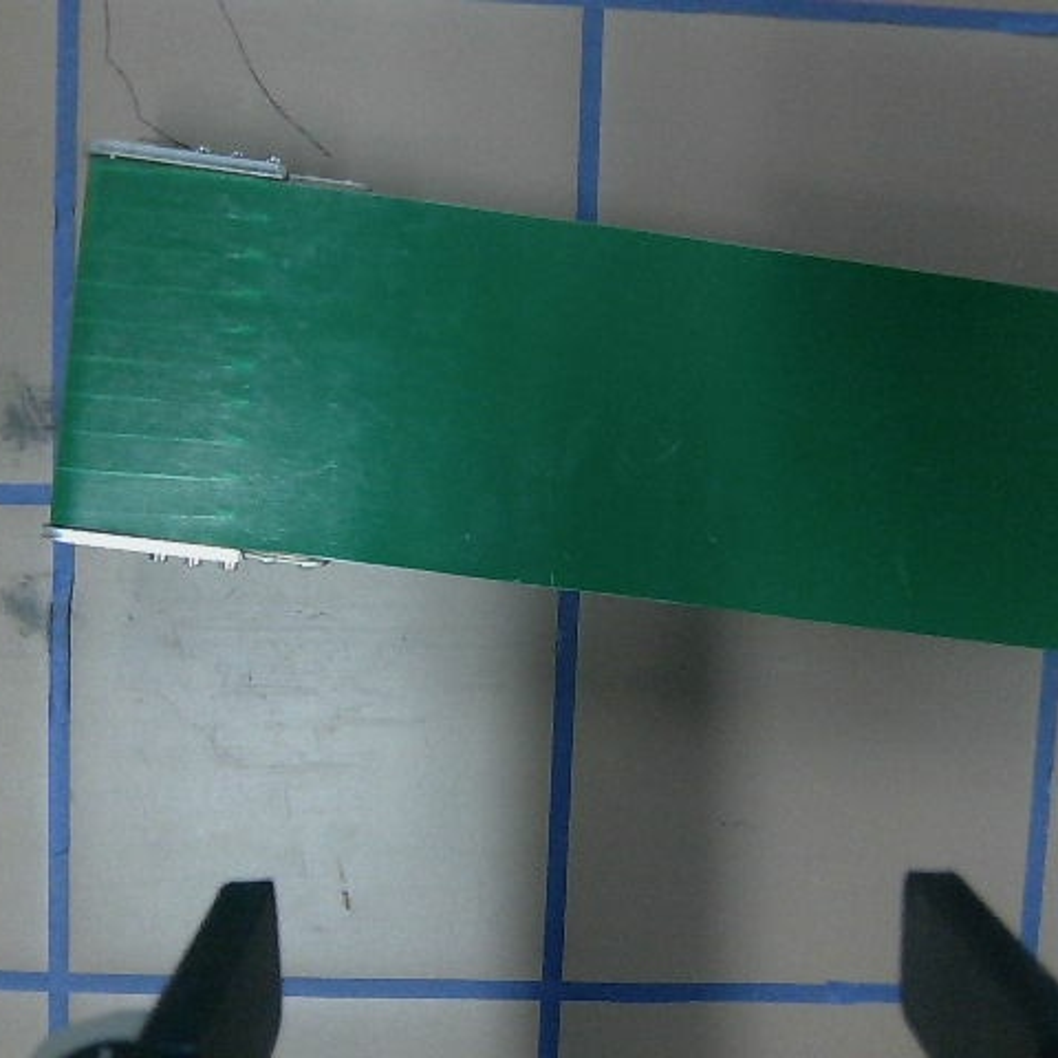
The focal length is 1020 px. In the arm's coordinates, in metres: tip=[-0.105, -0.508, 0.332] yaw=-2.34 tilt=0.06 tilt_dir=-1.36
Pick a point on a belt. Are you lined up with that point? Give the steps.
Belt: pixel (627, 400)
Where the gripper would land: (506, 611)
Gap right in the image ≈ 0.049 m
Gap up in the image ≈ 0.096 m
Image right, in the arm's axes = (cos(yaw), sin(yaw)) = (cos(-2.34), sin(-2.34)) = (-0.696, -0.718)
Image up, in the arm's axes = (-sin(yaw), cos(yaw)) = (0.718, -0.696)
Move = gap right × image right + gap up × image up = 0.049 × (-0.696, -0.718) + 0.096 × (0.718, -0.696) = (0.035, -0.102) m
Goal = tip + move = (-0.105, -0.508) + (0.035, -0.102) = (-0.070, -0.610) m
Distance to move = √(0.035² + (-0.102)²) = 0.108 m
Lined up (within 0.02 m)? 0.108 ≥ 0.02, so no
